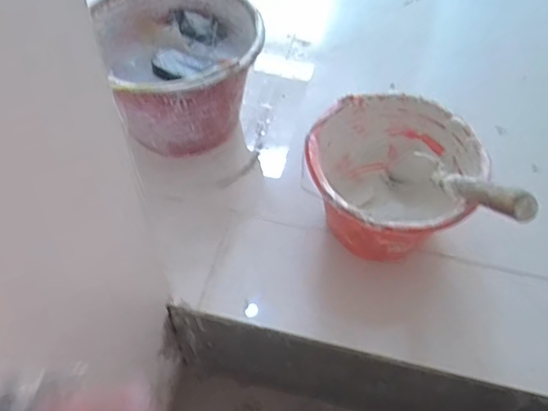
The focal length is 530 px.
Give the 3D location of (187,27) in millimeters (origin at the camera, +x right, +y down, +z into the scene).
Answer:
(-146, -302, 894)

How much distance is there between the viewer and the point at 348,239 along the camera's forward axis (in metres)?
0.76

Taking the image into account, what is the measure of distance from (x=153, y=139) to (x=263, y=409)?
1.633ft

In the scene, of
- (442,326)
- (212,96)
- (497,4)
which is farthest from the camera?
(497,4)

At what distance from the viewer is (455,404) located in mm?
784

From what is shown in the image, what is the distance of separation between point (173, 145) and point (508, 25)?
76.0cm

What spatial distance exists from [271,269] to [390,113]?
30.3cm

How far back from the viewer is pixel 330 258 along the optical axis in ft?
2.80

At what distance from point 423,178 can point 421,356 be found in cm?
29.8

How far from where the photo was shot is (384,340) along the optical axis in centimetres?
87.9

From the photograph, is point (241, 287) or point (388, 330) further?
point (388, 330)

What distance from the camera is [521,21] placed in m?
1.08

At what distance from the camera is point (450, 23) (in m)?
1.27

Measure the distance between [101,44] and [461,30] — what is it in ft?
2.73

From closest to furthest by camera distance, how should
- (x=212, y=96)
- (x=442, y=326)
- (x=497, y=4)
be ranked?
(x=212, y=96) → (x=442, y=326) → (x=497, y=4)

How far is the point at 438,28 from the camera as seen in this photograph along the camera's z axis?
4.255 ft

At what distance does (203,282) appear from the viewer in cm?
76.2

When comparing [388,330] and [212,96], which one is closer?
[212,96]

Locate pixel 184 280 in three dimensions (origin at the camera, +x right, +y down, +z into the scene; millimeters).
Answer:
(-131, 109, 769)

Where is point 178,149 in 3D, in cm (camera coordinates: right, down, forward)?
(-15.6, -9.2, 86.2)

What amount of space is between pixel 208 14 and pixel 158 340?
0.54 meters

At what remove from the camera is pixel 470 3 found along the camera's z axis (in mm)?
1229

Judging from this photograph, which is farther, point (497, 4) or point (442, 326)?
point (497, 4)
